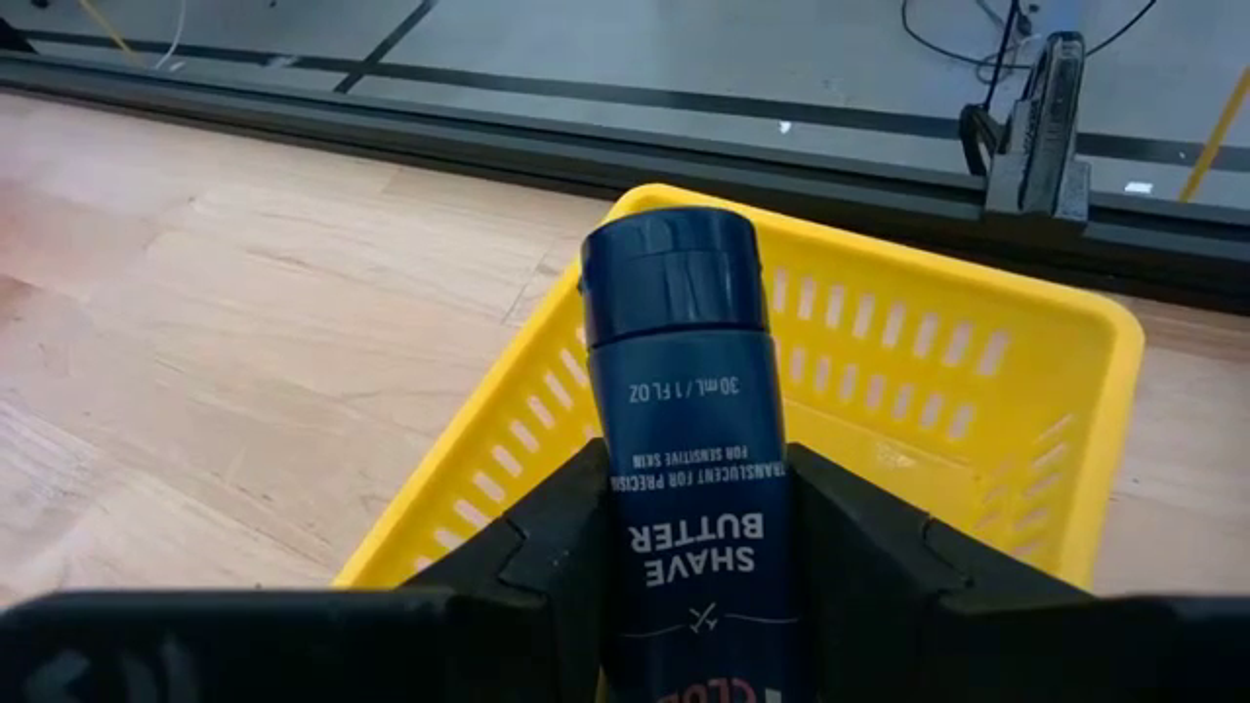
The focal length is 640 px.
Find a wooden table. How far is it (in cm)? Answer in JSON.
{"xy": [215, 334], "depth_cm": 25.0}
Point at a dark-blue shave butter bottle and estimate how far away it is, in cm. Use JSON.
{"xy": [682, 409], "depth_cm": 8.2}
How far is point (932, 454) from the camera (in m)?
0.17
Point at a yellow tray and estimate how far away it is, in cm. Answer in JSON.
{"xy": [977, 391], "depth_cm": 14.8}
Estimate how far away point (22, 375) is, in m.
0.26
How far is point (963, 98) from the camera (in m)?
1.48
